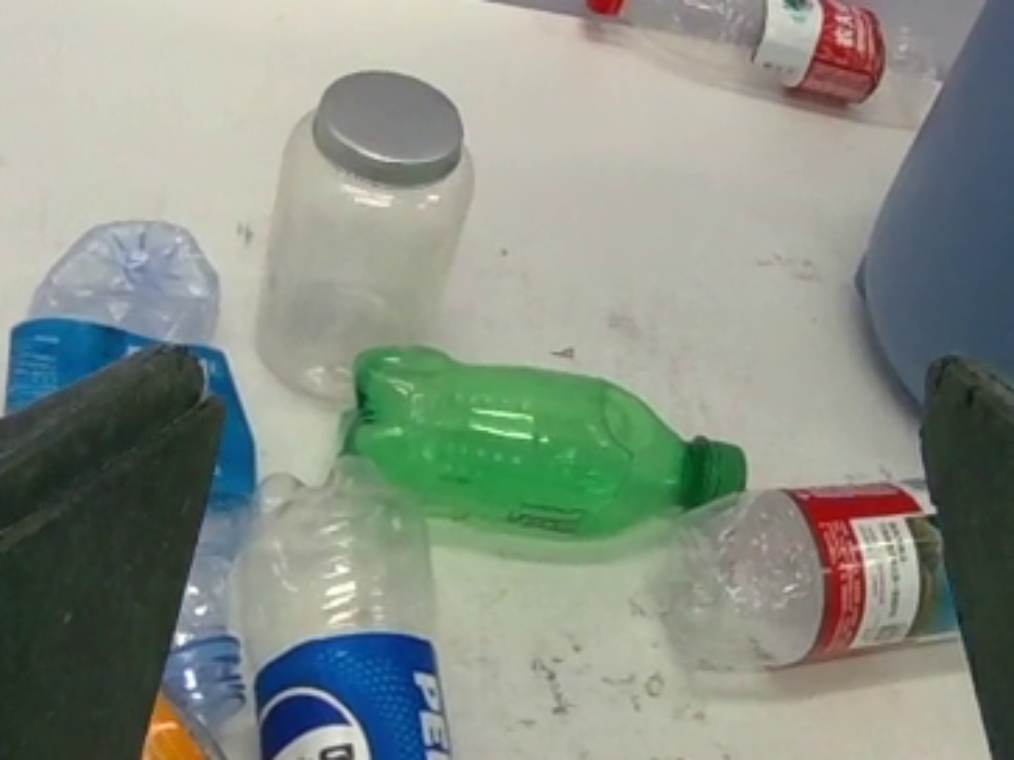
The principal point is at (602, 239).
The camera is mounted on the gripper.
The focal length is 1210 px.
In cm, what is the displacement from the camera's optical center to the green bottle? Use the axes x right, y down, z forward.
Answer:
(-2.9, 7.8, 45.0)
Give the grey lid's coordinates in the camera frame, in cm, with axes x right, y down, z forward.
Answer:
(-7.8, -4.3, 43.4)
